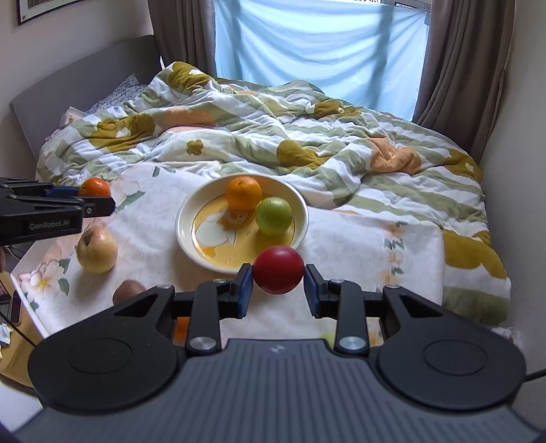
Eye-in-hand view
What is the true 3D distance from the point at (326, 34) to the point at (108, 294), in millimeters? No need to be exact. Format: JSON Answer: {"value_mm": 1497}
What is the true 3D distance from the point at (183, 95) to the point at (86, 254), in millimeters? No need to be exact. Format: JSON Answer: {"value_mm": 963}
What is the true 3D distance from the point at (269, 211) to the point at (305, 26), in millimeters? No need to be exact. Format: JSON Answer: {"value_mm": 1336}
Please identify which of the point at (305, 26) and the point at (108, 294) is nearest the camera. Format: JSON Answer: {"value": "point at (108, 294)"}
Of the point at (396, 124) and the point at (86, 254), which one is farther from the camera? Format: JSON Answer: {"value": "point at (396, 124)"}
